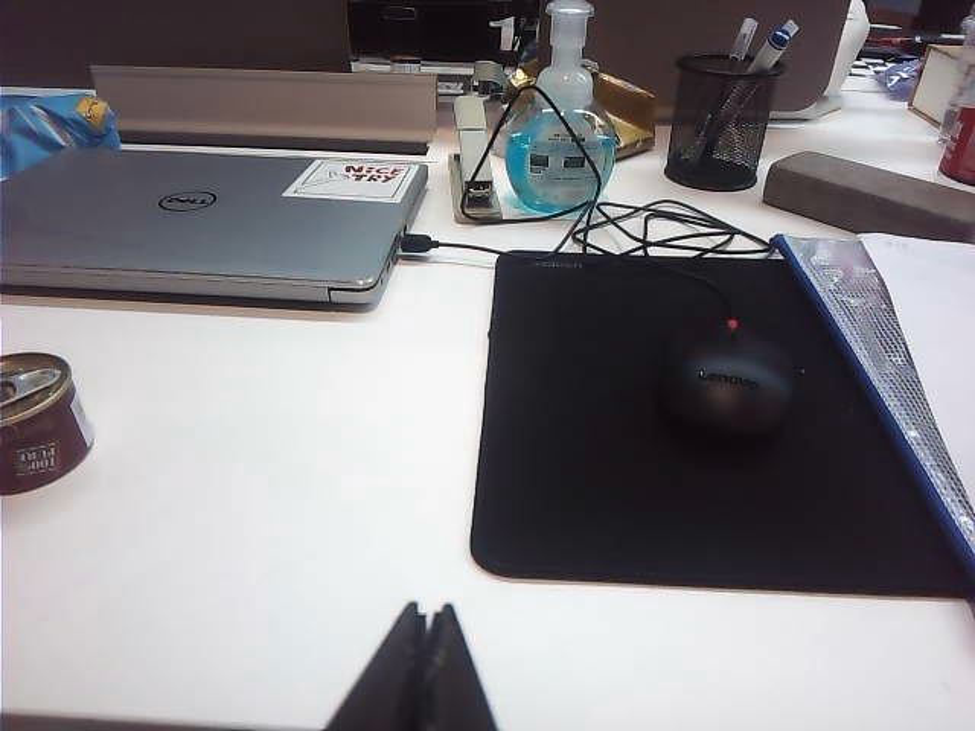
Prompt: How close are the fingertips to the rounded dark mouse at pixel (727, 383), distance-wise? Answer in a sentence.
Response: The separation between the fingertips and the rounded dark mouse at pixel (727, 383) measures 255 mm.

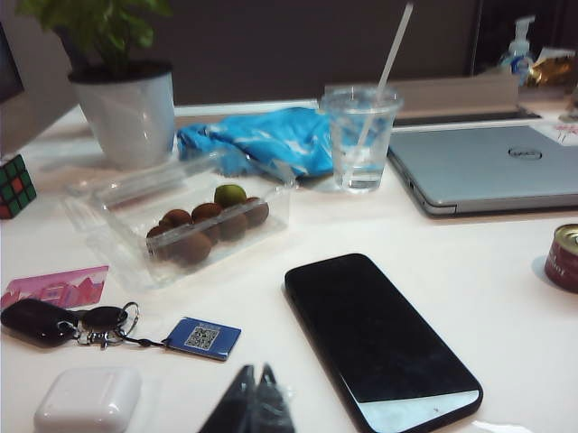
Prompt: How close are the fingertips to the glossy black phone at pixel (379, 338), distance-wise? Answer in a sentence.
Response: The separation between the fingertips and the glossy black phone at pixel (379, 338) measures 212 mm.

